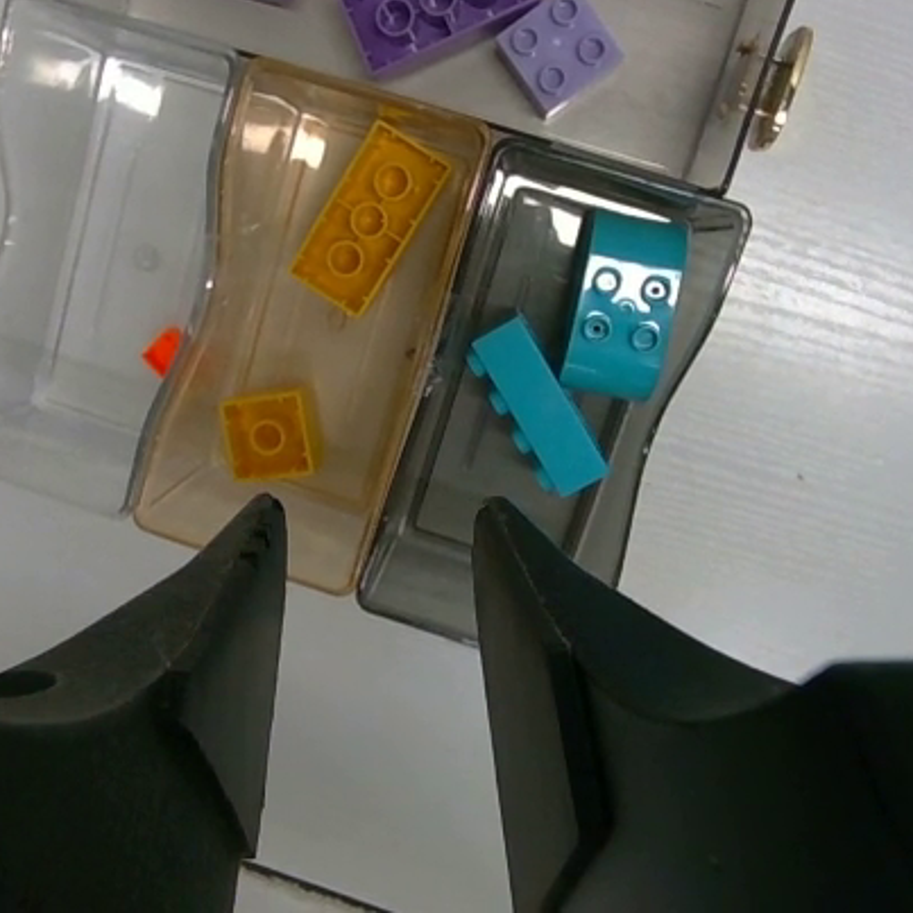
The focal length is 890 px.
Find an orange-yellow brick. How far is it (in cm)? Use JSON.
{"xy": [390, 186], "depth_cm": 32.2}
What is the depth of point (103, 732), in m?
0.05
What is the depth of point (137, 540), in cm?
37.0
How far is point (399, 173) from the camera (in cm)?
32.0
